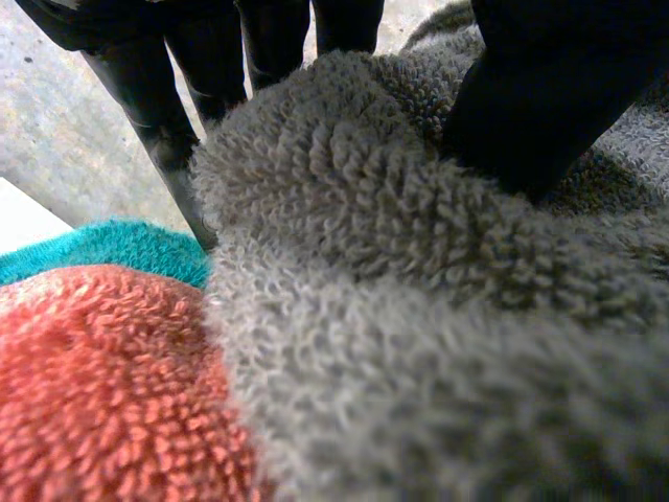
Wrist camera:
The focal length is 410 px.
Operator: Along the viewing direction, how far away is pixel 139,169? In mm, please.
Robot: 468 millimetres.
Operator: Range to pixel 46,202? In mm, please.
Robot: 469 millimetres.
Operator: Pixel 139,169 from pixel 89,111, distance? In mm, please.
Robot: 80 millimetres.
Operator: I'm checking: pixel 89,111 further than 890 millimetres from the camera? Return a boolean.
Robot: False
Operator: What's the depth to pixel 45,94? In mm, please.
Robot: 445 millimetres.
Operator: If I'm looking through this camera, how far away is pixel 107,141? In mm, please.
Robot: 459 millimetres.
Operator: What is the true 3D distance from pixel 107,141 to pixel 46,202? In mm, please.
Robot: 102 millimetres.
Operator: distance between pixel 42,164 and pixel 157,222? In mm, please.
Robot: 139 millimetres.
